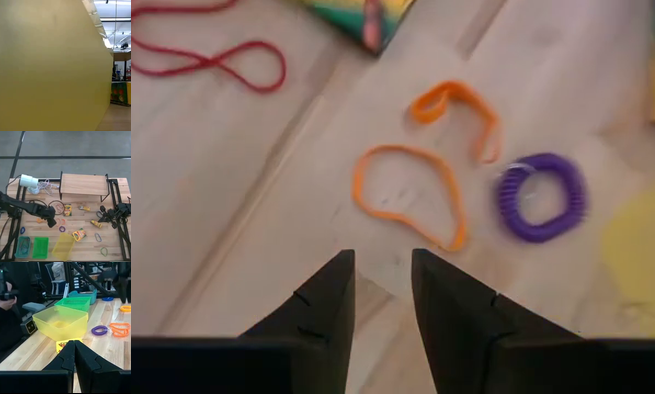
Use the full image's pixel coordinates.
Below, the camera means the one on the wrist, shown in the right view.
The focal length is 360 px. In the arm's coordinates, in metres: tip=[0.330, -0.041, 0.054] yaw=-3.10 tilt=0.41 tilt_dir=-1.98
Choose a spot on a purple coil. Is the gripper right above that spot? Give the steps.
Purple coil: at (540, 197)
Where the gripper would land: (347, 240)
Gap right in the image ≈ 0.109 m
Gap up in the image ≈ 0.021 m
Image right, in the arm's axes = (cos(yaw), sin(yaw)) = (cos(-3.10), sin(-3.10)) = (-0.999, -0.042)
Image up, in the arm's axes = (-sin(yaw), cos(yaw)) = (0.042, -0.999)
Move = gap right * image right + gap up * image up = 0.109 * (-0.999, -0.042) + 0.021 * (0.042, -0.999) = (-0.108, -0.026) m
New position = tip + move = (0.330, -0.041) + (-0.108, -0.026) = (0.222, -0.067) m
Distance to move = sqrt((-0.108)^2 + (-0.026)^2) = 0.111 m
Lined up (within 0.02 m)? 0.111 >= 0.02, so no
